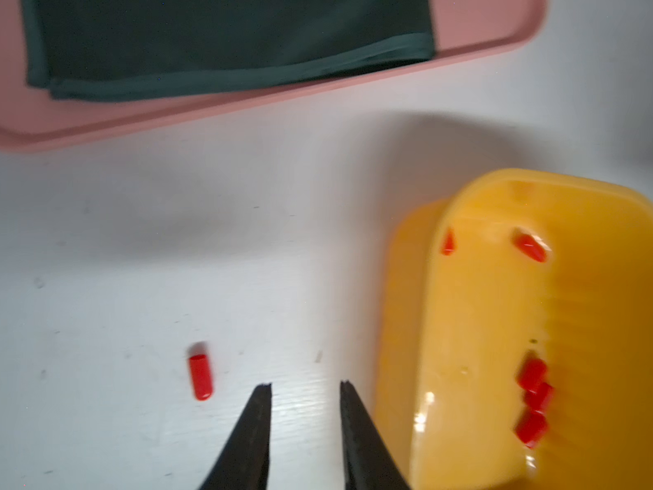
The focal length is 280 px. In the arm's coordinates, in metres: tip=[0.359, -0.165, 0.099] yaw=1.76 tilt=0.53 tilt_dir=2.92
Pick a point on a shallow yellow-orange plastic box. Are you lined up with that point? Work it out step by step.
Shallow yellow-orange plastic box: at (481, 305)
Going straight down, the gripper lands at: (277, 323)
Gap right in the picture ≈ 0.152 m
Gap up in the picture ≈ 0.005 m
Picture right, in the arm's axes = (cos(yaw), sin(yaw)) = (cos(1.76), sin(1.76)) = (-0.188, 0.982)
Picture up, in the arm's axes = (-sin(yaw), cos(yaw)) = (-0.982, -0.188)
Move = gap right * picture right + gap up * picture up = 0.152 * (-0.188, 0.982) + 0.005 * (-0.982, -0.188) = (-0.033, 0.148) m
Goal = tip + move = (0.359, -0.165) + (-0.033, 0.148) = (0.326, -0.017) m
Length of the move = sqrt((-0.033)^2 + 0.148^2) = 0.152 m
Lined up (within 0.02 m)? 0.152 >= 0.02, so no
